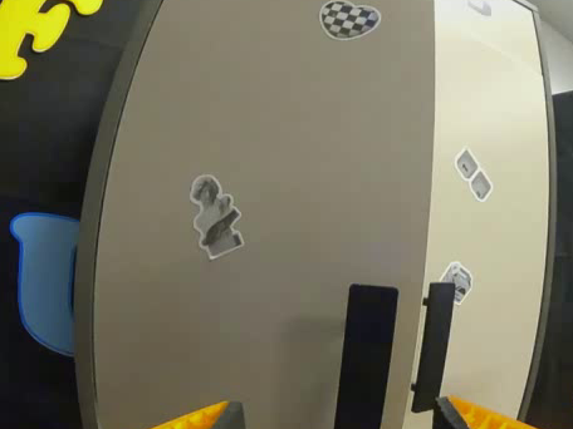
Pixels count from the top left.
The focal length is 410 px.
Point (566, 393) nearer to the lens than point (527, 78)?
no
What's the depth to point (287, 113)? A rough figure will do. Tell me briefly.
Point (287, 113) appears at a camera distance of 30 centimetres.
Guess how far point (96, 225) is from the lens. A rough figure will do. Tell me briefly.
From the viewpoint of this photo, point (96, 225) is 33 centimetres away.
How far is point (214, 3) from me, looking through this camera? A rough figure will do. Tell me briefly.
The range from the camera to point (214, 3) is 34 centimetres.
